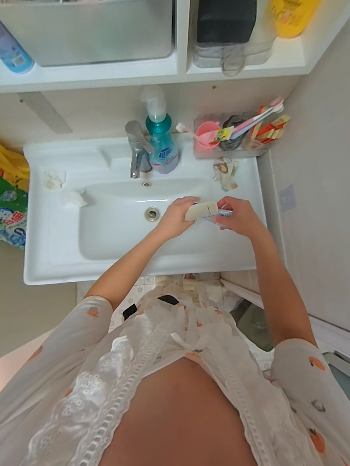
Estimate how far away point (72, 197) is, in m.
0.618
